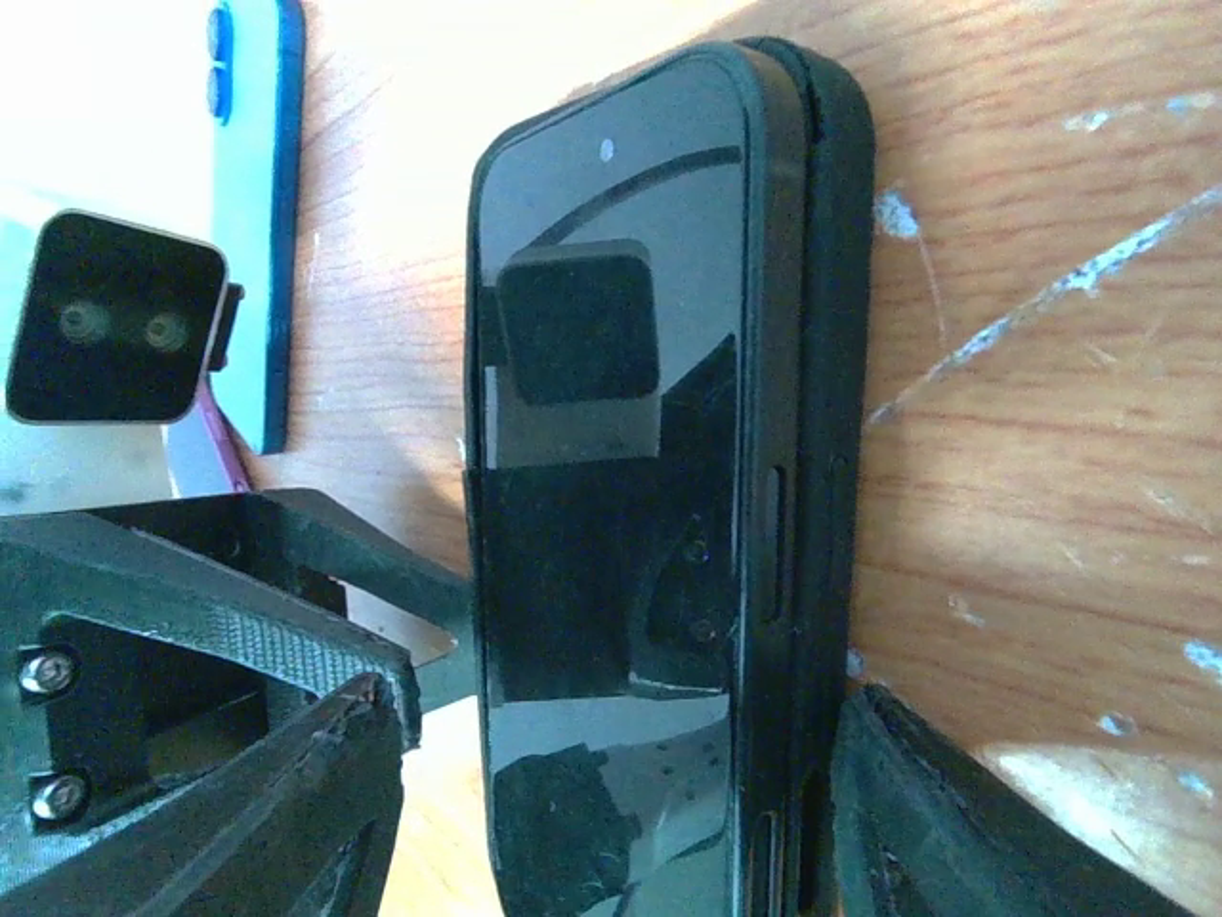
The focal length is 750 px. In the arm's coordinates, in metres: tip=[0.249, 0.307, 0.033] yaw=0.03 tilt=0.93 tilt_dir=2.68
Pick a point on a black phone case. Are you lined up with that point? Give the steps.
Black phone case: at (791, 660)
Where the gripper would land if lowered straight down: (653, 697)
Error right in the picture ≈ 0.017 m
Error up in the picture ≈ 0.007 m
Picture right, in the arm's axes = (cos(yaw), sin(yaw)) = (cos(0.03), sin(0.03)) = (1.000, 0.030)
Picture up, in the arm's axes = (-sin(yaw), cos(yaw)) = (-0.030, 1.000)
Move = error right × picture right + error up × picture up = 0.017 × (1.000, 0.030) + 0.007 × (-0.030, 1.000) = (0.017, 0.008) m
Goal = tip + move = (0.249, 0.307) + (0.017, 0.008) = (0.266, 0.315) m
Length of the move = √(0.017² + 0.008²) = 0.019 m
Lined up (within 0.02 m)? 0.019 < 0.02, so yes
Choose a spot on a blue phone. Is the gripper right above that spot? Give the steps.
Blue phone: at (256, 37)
Where the gripper would land if lowered straight down: (653, 697)
Error right in the picture ≈ -0.180 m
Error up in the picture ≈ 0.147 m
Picture right, in the arm's axes = (cos(yaw), sin(yaw)) = (cos(0.03), sin(0.03)) = (1.000, 0.030)
Picture up, in the arm's axes = (-sin(yaw), cos(yaw)) = (-0.030, 1.000)
Move = error right × picture right + error up × picture up = -0.180 × (1.000, 0.030) + 0.147 × (-0.030, 1.000) = (-0.184, 0.142) m
Goal = tip + move = (0.249, 0.307) + (-0.184, 0.142) = (0.065, 0.449) m
Length of the move = √((-0.184)² + 0.142²) = 0.232 m
Lined up (within 0.02 m)? 0.232 ≥ 0.02, so no
